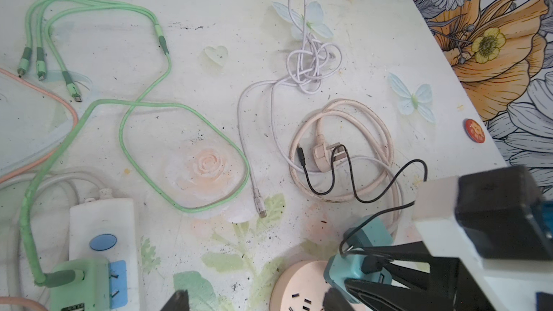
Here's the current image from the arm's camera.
If you cropped rows off the top of the photo one at a time, which of the green adapter or the white power strip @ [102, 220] would disappear first? Answer: the white power strip
If a vertical line through the gripper splits the frame and I delete the piece lacking the white power strip, is it the left or right piece that gets deleted? Answer: right
Would it be wrong to say the green adapter is in the right half of the picture? Answer: yes
